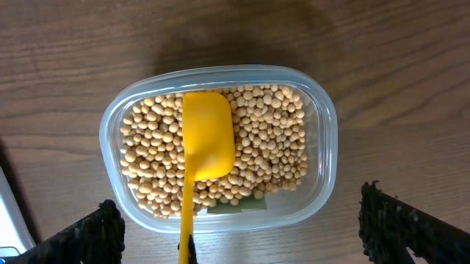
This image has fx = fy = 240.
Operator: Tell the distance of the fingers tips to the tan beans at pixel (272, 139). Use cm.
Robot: Something like 10.4 centimeters.
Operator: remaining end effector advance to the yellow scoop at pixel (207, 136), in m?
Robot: Approx. 0.069 meters.
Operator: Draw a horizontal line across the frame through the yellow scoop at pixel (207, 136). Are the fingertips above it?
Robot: No.
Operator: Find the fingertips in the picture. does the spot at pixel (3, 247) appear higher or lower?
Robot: The spot at pixel (3, 247) is lower in the picture.
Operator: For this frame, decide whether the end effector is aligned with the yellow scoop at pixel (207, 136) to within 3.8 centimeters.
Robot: Yes
